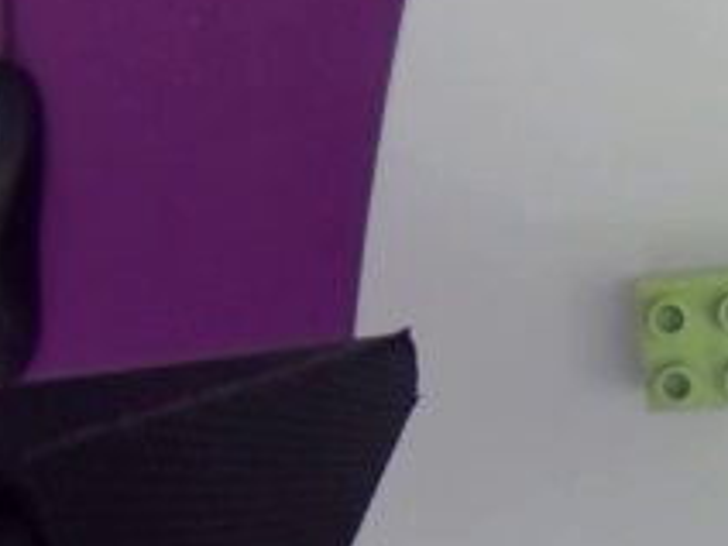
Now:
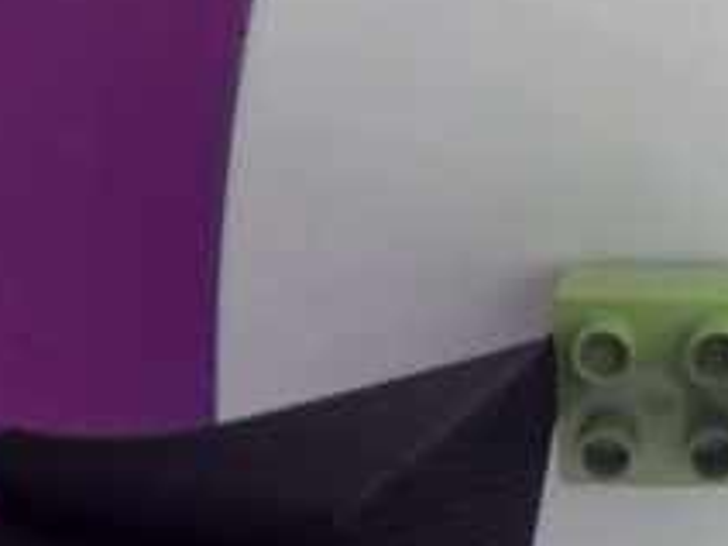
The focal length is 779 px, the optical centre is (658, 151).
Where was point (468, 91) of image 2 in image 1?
[545, 111]
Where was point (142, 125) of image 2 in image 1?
[313, 132]
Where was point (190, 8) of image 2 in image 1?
[351, 53]
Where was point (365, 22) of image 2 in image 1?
[476, 65]
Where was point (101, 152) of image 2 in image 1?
[280, 151]
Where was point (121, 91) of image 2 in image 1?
[298, 108]
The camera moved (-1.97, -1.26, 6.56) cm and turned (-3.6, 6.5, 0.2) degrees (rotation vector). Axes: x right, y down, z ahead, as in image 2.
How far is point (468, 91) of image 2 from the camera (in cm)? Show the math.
Match in image 1: (545, 111)
Lens distortion: small
Without the rotation = (545, 111) rotated by (3.6, -6.5, -0.2) degrees = (452, 61)
Disparity in y = 61 − 91 = -30 px
Pixels from centre = 61 − 151 = -90 px
Depth = (focal length × move down − pixels from centre × move ahead) ÷ disparity = (779 × (-1.26) − (-90) × 6.56) ÷ (-30) = (-981.54 − (-590.4)) ÷ (-30) = -391.14 ÷ (-30) = 13.0 cm
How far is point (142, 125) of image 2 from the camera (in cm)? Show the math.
Match in image 1: (313, 132)
Lens distortion: too large to triangulate
Depth by eye ≈ 13.1 cm
